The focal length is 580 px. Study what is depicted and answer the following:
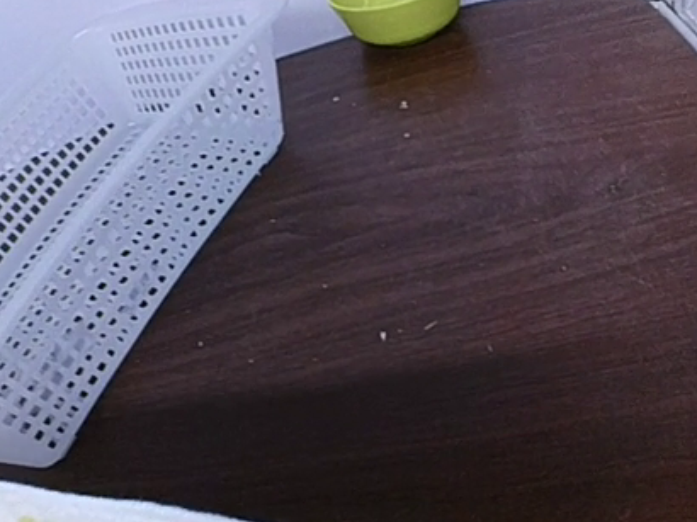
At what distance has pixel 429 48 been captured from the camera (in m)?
0.437

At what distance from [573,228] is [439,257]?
0.072 meters

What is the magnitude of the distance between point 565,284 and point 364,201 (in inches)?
5.19

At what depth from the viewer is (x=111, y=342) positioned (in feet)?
0.992

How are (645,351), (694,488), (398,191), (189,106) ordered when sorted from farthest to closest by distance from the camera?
(398,191) → (189,106) → (645,351) → (694,488)

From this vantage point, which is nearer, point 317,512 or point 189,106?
point 317,512

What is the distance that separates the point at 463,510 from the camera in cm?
21.3

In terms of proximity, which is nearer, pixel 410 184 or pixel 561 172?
pixel 561 172

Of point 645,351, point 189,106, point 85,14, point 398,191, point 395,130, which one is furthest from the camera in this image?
point 85,14

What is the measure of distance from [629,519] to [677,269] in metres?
0.125

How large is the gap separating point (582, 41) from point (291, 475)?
35.9cm

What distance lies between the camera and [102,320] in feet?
0.948

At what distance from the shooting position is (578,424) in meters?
0.220

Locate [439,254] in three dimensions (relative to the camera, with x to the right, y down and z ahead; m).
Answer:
(0.048, -0.004, 0.302)

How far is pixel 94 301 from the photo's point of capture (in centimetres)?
27.9

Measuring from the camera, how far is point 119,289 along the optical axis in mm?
294

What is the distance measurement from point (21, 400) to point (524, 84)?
361 millimetres

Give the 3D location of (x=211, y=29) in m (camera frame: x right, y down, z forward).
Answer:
(-0.098, -0.167, 0.386)

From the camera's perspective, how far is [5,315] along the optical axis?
21.9 centimetres

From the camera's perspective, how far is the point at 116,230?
27.5 centimetres

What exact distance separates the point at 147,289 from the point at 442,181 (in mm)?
183

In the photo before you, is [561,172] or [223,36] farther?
[223,36]

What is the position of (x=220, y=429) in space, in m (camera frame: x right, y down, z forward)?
(-0.064, 0.083, 0.274)
